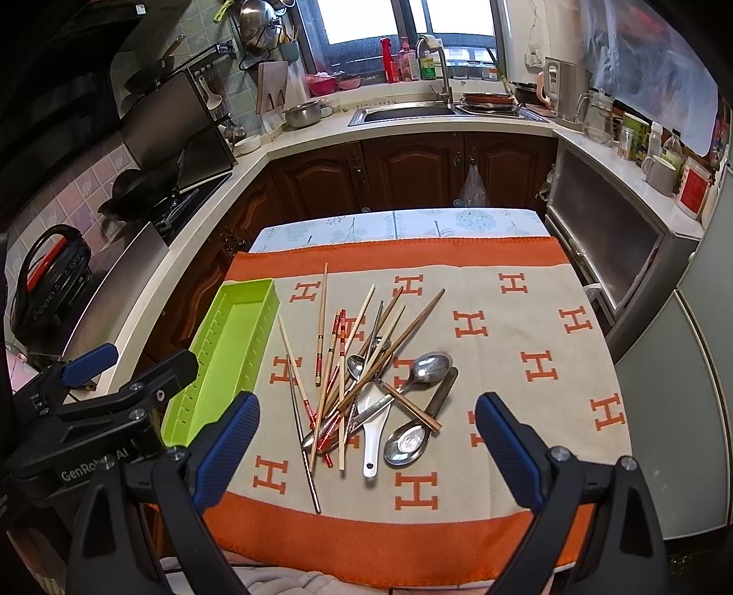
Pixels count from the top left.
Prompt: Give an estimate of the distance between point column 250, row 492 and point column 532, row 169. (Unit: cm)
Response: About 124.4 cm.

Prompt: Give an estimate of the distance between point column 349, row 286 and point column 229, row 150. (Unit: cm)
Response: About 77.3 cm.

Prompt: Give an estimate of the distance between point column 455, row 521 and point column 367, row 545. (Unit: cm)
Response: About 9.7 cm.

